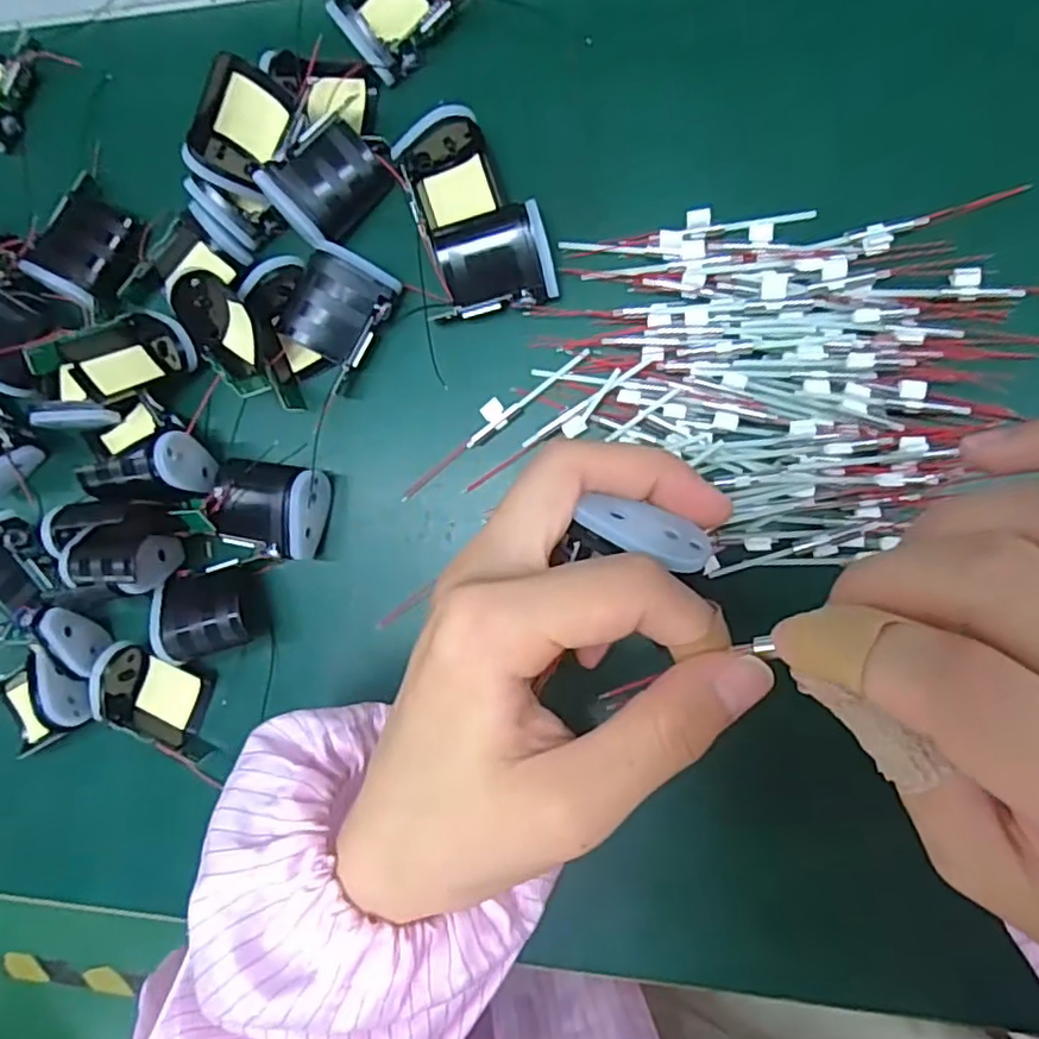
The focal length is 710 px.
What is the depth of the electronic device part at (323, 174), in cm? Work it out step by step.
Opposite edges: (275, 161), (343, 245)
True span ~ 4.3 cm
Span in pixels = sqrt((343 - 275)**2 + (245 - 161)**2) = 108 px
Distance from the camera = focal length * true span / span in pixels = 710 * 4.3 / 108 = 28.3 cm
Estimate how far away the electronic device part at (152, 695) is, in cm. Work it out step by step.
Opposite edges: (89, 695), (214, 748)
True span ~ 5.6 cm
Span in pixels = sqrt((214 - 89)**2 + (748 - 695)**2) = 136 px
Distance from the camera = focal length * true span / span in pixels = 710 * 5.6 / 136 = 29.2 cm
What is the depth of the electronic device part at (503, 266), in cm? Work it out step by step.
Opposite edges: (436, 270), (551, 247)
True span ~ 4.5 cm
Span in pixels = sqrt((551 - 436)**2 + (270 - 247)**2) = 117 px
Distance from the camera = focal length * true span / span in pixels = 710 * 4.5 / 117 = 27.3 cm
